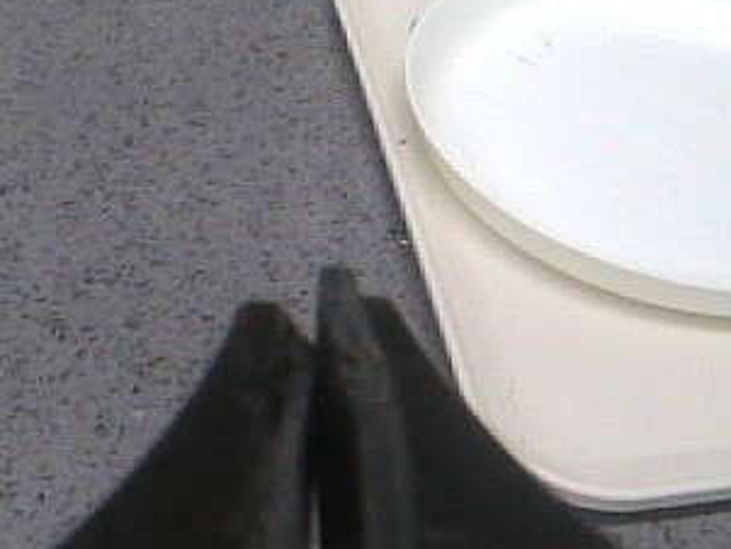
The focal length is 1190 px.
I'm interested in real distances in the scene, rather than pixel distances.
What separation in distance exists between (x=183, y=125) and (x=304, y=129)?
4.1cm

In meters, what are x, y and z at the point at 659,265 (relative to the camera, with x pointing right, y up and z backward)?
(0.087, 0.003, -0.363)

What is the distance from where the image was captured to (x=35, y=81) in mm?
410

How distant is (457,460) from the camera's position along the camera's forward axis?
90mm

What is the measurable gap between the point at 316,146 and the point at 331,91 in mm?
32

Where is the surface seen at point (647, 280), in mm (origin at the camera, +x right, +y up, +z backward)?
(79, -1, -345)

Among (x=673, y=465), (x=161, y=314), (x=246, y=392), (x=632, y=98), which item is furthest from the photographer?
(x=632, y=98)

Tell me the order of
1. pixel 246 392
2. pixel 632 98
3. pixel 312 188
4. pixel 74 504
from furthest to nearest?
pixel 632 98 → pixel 312 188 → pixel 74 504 → pixel 246 392

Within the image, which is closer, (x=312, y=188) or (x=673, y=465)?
(x=673, y=465)

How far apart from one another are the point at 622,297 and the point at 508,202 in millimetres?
47

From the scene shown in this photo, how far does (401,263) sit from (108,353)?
0.297 ft

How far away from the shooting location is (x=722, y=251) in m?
0.369

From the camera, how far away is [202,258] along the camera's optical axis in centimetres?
35.5

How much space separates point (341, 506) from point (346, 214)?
0.271 meters

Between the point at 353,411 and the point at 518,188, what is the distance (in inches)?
11.40

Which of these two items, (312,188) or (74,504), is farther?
(312,188)

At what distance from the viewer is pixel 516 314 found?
34.7cm

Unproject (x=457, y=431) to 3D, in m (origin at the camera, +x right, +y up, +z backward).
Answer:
(0.007, -0.012, -0.095)

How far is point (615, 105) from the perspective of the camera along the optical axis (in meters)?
0.418

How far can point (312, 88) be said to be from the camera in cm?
41.8

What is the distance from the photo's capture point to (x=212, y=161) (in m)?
0.386

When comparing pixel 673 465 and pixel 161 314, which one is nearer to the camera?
pixel 673 465

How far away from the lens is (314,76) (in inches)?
16.66
